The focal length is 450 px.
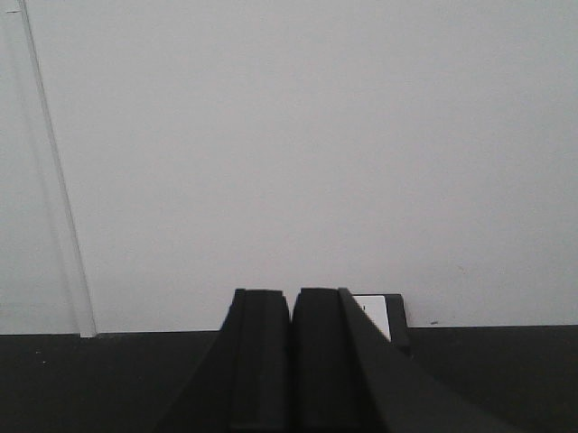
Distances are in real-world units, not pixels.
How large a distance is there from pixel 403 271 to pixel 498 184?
0.685 feet

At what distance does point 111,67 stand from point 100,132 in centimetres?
10.7

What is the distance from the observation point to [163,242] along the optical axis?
31.10 inches

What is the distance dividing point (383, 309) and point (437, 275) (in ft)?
0.37

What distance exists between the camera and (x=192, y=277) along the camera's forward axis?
80.7cm

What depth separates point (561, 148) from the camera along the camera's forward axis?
0.69 metres

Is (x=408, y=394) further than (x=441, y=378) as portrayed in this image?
No

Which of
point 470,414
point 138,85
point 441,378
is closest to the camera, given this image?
point 470,414

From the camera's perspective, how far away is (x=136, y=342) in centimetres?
81.3

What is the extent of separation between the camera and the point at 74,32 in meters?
0.70

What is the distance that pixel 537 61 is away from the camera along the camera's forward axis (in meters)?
0.66

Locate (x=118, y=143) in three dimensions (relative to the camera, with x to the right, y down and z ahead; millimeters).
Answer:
(-282, -98, 743)

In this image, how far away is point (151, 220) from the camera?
78.0 centimetres

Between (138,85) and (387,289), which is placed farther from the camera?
(387,289)

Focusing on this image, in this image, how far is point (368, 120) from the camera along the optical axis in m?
0.70

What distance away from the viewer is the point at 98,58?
705 mm

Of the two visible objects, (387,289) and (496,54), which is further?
(387,289)

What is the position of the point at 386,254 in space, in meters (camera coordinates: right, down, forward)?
(0.167, 0.090, 0.765)

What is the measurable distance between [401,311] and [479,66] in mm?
404

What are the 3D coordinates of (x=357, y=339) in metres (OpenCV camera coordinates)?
(0.014, 0.028, 0.091)

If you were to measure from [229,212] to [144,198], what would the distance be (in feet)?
0.48

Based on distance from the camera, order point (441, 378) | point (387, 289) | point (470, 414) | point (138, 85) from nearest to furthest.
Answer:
point (470, 414) → point (441, 378) → point (138, 85) → point (387, 289)

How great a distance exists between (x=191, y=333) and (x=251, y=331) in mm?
785
